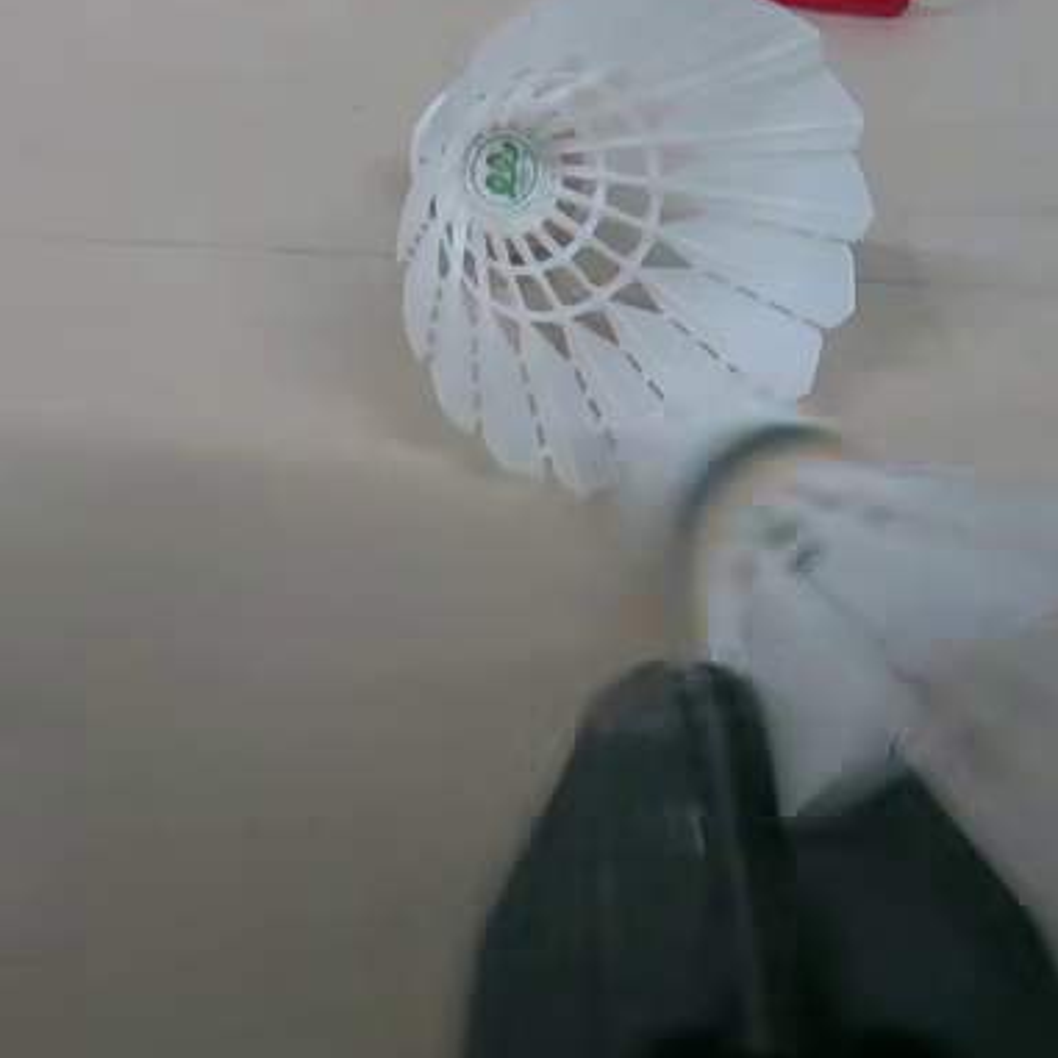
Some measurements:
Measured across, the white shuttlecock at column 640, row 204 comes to 2.7 inches.
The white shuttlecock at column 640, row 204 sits 6.1 inches from the camera.
